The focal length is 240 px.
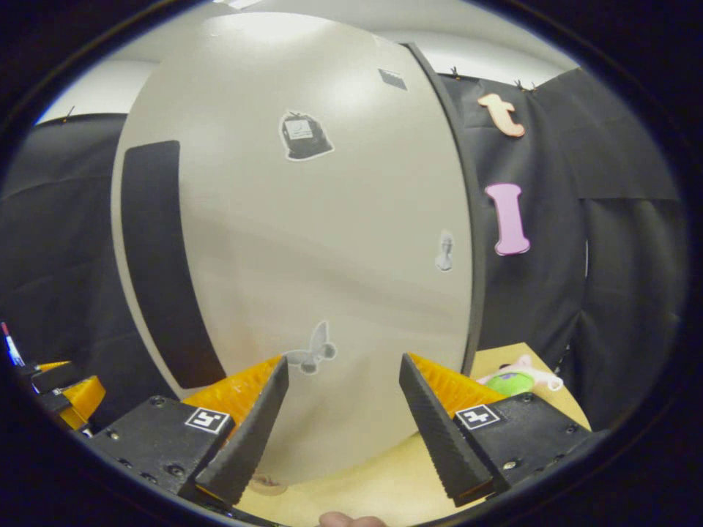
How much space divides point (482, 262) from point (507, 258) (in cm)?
71.3

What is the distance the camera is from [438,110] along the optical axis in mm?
261

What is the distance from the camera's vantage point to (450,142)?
0.27 metres

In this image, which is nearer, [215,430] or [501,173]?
[215,430]

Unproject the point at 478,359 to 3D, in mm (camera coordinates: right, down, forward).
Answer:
(490, 408, 733)

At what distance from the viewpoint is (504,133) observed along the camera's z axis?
78.0cm

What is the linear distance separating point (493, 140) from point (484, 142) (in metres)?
0.06

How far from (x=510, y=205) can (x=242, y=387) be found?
3.553ft

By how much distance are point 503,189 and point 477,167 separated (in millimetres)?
151

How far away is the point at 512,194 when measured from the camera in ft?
2.63

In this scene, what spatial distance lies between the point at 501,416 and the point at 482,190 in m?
1.02

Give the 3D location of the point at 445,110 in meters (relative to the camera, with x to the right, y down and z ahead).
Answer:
(0.148, -0.266, 0.266)

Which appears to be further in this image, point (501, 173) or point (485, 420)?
point (501, 173)

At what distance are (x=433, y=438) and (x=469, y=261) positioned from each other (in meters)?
0.29

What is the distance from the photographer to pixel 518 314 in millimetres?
849

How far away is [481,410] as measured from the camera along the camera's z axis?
0.216 feet

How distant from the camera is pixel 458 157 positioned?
0.28m

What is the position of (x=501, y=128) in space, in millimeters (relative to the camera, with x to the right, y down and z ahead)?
(734, -739, 780)

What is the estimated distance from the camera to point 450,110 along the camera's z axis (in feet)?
0.87

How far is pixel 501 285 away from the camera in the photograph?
0.86 m
